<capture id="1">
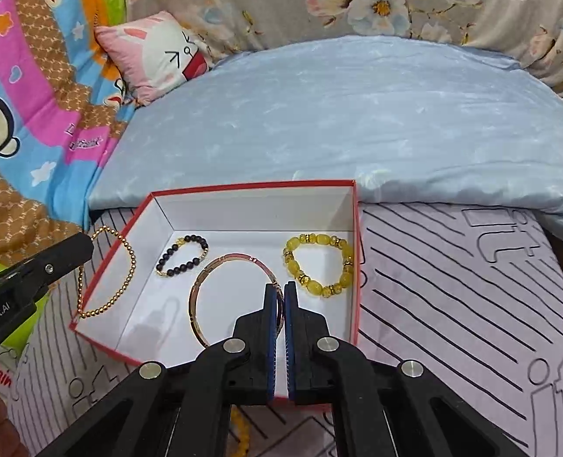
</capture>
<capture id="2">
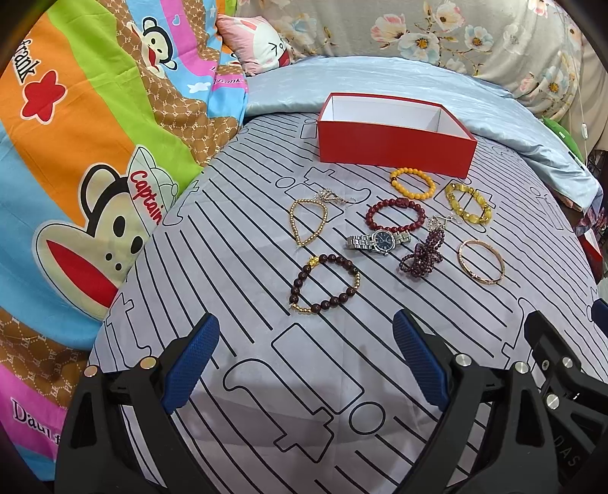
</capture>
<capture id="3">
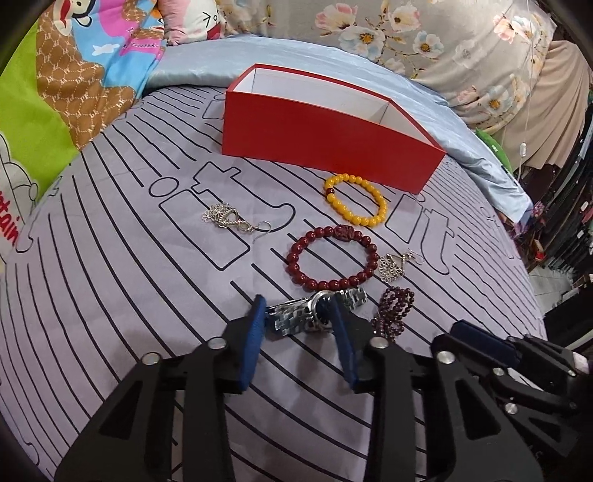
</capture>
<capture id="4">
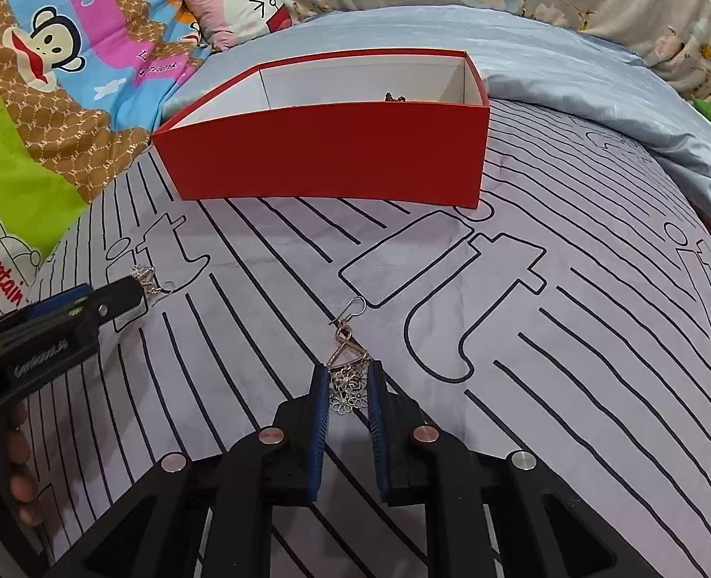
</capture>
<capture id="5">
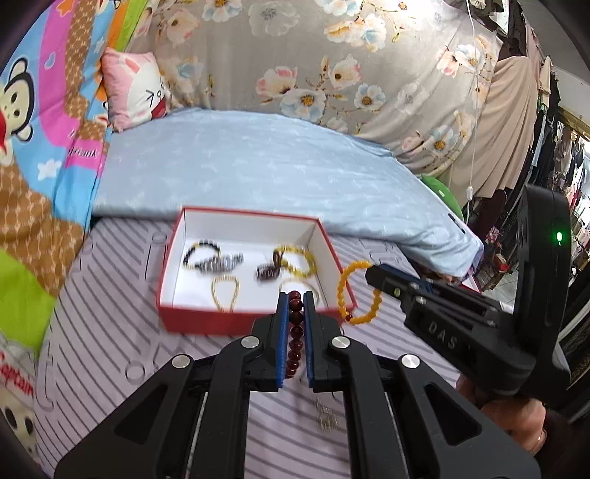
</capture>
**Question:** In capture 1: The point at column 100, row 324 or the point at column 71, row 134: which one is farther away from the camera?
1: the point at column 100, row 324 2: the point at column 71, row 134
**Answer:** 2

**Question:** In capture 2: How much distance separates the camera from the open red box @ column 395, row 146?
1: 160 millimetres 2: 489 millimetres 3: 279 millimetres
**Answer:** 3

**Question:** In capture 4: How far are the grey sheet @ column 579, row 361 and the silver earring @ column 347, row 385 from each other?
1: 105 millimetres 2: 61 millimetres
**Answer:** 1

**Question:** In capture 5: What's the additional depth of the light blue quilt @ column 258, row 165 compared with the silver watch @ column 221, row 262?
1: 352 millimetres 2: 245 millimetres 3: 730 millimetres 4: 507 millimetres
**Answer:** 2

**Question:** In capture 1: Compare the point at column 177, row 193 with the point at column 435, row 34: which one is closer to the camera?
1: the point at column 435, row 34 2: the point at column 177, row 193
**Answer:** 2

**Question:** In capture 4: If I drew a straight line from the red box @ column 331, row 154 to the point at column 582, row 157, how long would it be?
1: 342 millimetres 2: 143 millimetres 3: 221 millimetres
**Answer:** 3

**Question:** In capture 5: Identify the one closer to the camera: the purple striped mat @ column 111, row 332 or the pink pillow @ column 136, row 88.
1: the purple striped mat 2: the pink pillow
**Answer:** 1

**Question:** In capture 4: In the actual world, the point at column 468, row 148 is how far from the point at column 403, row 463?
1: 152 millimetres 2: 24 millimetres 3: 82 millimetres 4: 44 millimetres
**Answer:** 1

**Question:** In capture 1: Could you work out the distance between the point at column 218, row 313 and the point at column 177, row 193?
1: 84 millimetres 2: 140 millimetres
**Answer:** 2

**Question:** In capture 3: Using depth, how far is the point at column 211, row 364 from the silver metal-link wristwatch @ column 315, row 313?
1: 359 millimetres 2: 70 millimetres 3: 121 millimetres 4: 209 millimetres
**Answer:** 2

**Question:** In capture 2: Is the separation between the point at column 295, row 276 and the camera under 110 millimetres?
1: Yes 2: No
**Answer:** 2

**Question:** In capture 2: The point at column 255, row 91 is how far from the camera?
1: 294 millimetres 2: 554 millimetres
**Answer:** 2

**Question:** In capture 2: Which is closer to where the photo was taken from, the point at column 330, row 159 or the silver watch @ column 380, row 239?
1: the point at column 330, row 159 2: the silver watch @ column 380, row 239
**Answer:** 2

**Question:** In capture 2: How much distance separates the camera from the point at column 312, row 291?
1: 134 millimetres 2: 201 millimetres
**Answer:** 2

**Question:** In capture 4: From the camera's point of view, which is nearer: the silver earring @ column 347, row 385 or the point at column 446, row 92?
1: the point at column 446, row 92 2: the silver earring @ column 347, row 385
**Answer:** 2

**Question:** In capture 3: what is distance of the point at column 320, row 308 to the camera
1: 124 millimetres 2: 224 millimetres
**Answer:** 1

